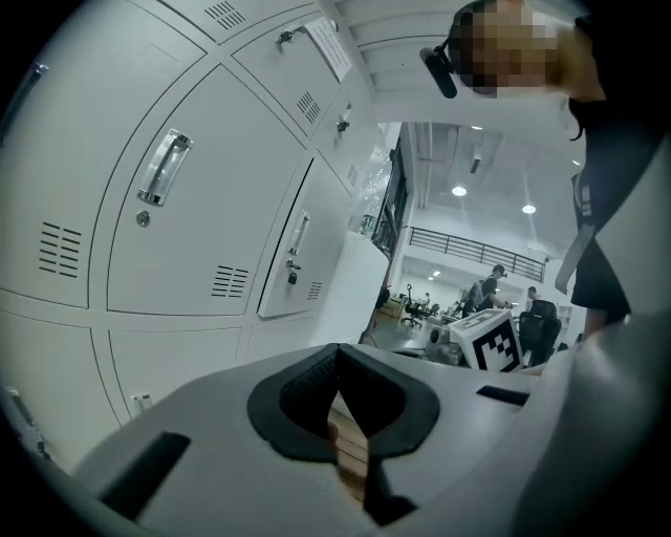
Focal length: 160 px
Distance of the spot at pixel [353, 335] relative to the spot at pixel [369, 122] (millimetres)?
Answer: 1069
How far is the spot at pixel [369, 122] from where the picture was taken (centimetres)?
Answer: 54.1
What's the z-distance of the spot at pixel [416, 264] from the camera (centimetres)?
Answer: 481.0
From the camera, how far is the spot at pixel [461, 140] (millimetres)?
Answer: 2661
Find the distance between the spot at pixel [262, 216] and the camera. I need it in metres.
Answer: 0.301
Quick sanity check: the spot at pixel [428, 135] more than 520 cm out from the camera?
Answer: no
